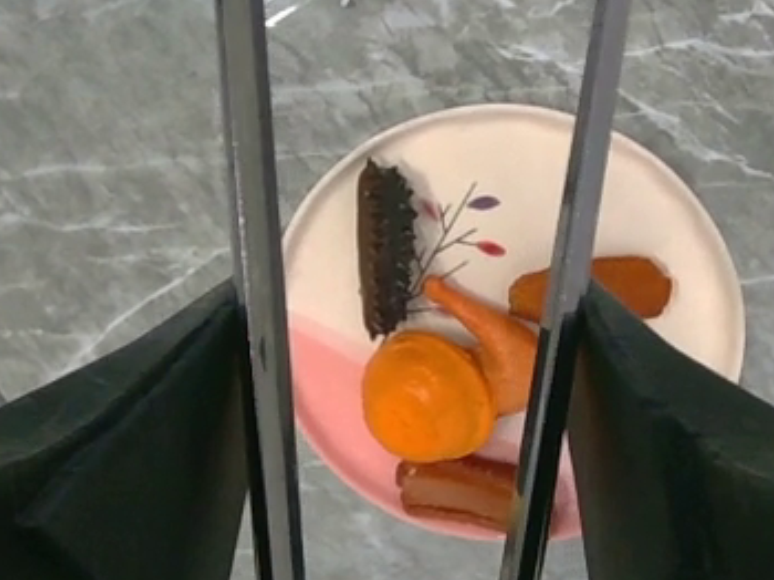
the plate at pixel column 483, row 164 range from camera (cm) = 37
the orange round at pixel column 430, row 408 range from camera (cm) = 36
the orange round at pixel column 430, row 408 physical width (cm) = 6
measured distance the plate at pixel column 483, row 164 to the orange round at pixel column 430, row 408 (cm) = 10
